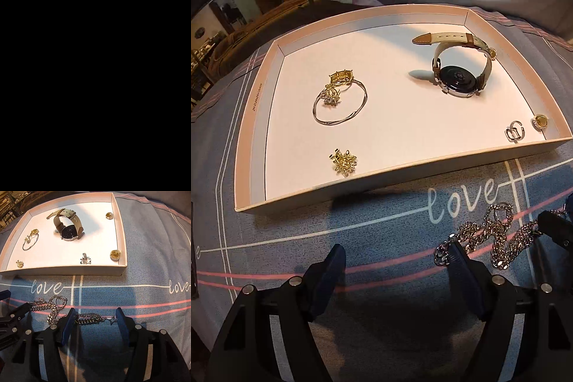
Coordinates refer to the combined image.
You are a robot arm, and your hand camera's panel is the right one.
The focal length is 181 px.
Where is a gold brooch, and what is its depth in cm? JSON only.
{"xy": [344, 161], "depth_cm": 12.8}
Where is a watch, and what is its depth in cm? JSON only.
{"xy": [458, 79], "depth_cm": 13.4}
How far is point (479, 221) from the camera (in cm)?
12.5
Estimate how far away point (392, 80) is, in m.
0.145
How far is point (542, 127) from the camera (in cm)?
13.0
